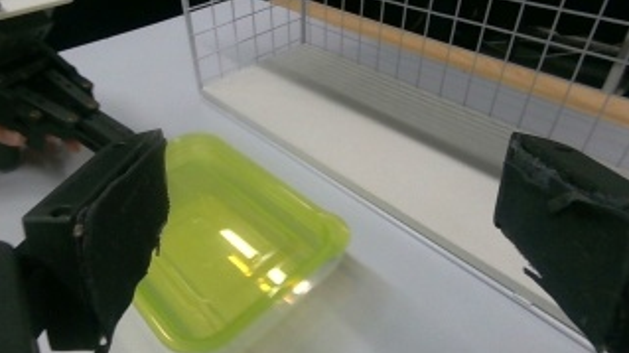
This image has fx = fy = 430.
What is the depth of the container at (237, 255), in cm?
25.7
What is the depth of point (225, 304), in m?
0.255
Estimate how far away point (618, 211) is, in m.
0.062
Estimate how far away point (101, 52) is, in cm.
55.6
